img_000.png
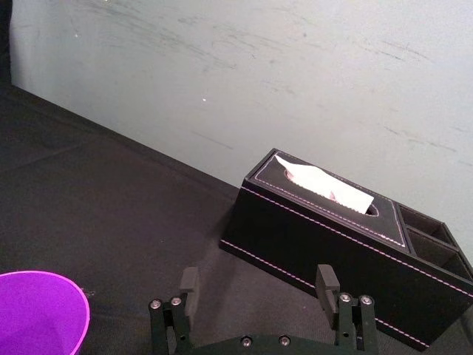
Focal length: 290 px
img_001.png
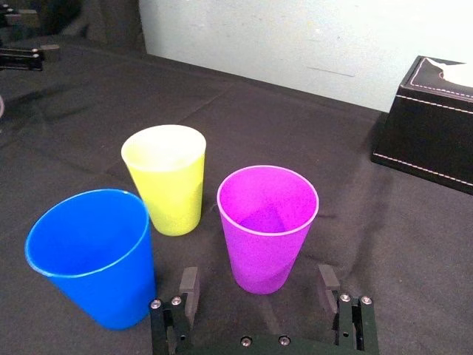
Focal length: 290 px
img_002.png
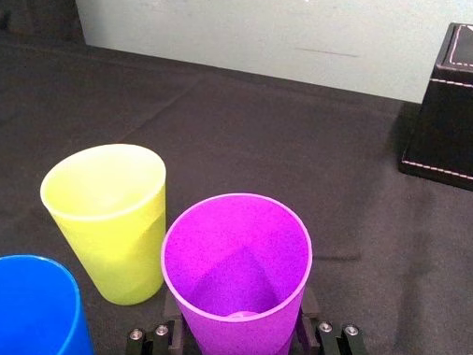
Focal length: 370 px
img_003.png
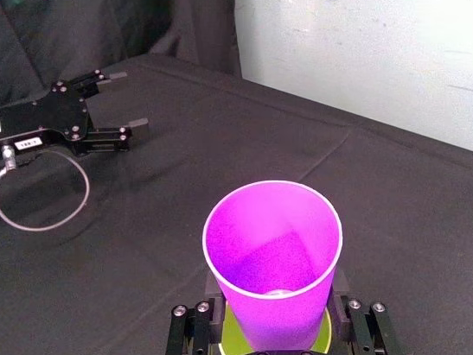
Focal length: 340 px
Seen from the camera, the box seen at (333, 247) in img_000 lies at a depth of 28.9 cm.
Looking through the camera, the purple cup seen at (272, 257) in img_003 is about 18.4 cm away.
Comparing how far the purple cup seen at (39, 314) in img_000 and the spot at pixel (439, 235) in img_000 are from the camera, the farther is the spot at pixel (439, 235) in img_000.
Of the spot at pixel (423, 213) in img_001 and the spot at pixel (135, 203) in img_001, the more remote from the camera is the spot at pixel (423, 213) in img_001.
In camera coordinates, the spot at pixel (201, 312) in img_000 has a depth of 26.0 cm.
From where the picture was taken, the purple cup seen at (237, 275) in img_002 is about 18.4 cm away.
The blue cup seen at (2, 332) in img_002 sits 16.1 cm from the camera.
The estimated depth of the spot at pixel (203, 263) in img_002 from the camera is 17.4 cm.
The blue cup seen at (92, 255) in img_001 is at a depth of 20.7 cm.
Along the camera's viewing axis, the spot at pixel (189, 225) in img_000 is 35.9 cm out.
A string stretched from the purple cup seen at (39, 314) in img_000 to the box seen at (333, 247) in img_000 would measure 24.2 cm.
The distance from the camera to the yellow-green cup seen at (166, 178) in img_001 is 20.6 cm.
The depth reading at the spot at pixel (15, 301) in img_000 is 15.8 cm.
